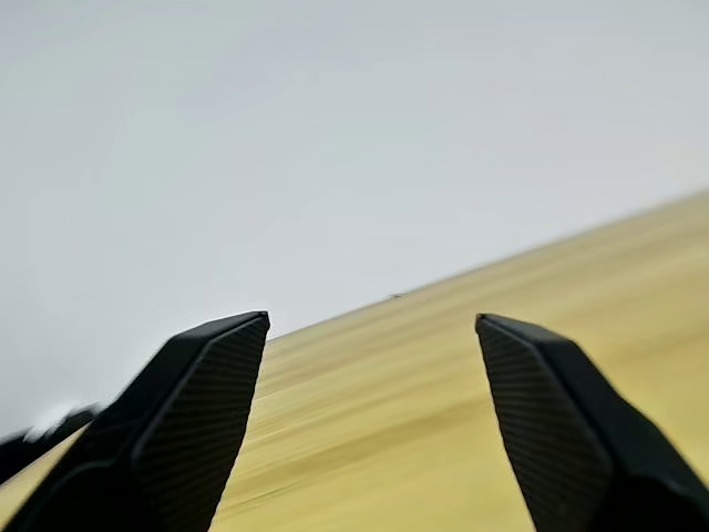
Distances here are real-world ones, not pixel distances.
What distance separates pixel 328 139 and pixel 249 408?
1.937ft

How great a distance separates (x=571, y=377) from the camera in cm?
6.2

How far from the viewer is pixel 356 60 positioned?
1.840 feet

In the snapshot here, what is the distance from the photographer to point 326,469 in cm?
28.9

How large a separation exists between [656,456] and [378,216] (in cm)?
61.4

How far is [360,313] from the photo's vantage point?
2.345ft

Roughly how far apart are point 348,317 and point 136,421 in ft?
2.178

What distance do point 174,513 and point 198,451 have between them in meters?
0.011

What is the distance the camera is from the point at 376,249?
66.2cm

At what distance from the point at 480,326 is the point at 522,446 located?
3.3cm

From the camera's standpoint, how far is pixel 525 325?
0.273ft

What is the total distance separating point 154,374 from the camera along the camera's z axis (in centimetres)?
6.4

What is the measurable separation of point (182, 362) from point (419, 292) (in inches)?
26.15

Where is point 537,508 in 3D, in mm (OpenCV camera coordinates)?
(37, 46, 70)

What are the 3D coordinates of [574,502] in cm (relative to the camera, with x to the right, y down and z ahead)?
(3.6, 3.6, 5.6)

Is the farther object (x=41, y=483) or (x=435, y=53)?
(x=435, y=53)

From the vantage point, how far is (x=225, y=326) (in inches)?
3.16

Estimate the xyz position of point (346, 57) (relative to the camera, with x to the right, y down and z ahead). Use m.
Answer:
(-0.022, -0.385, 0.560)

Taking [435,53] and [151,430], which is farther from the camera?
[435,53]

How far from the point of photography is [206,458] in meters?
0.069
